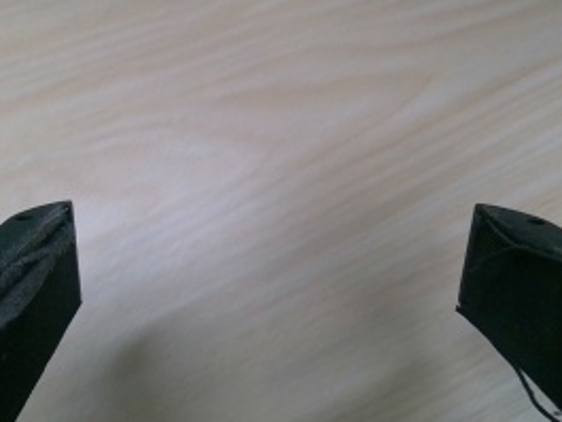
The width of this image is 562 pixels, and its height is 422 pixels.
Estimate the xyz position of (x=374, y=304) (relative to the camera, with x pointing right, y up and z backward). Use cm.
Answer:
(2.3, -2.3, -11.7)

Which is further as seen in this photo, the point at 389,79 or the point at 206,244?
the point at 389,79

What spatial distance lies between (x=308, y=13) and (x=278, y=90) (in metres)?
0.039

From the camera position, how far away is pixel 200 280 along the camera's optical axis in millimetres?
118

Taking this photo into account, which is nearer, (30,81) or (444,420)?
(444,420)

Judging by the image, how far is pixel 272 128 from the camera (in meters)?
0.143

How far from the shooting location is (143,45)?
15.9 centimetres

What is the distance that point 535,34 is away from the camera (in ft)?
0.545

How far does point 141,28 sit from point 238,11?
0.037 m

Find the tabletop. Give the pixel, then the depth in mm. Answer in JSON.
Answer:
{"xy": [225, 107], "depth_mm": 146}

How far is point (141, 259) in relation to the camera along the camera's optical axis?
0.120m

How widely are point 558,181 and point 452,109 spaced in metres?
0.035

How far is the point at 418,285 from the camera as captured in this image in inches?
4.72

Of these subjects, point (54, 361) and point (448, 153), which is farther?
point (448, 153)

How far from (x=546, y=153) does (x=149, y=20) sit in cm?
13.9

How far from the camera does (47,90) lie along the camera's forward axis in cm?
14.7

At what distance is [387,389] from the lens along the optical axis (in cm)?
10.7

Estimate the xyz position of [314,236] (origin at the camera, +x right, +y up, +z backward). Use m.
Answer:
(0.009, -0.007, -0.126)
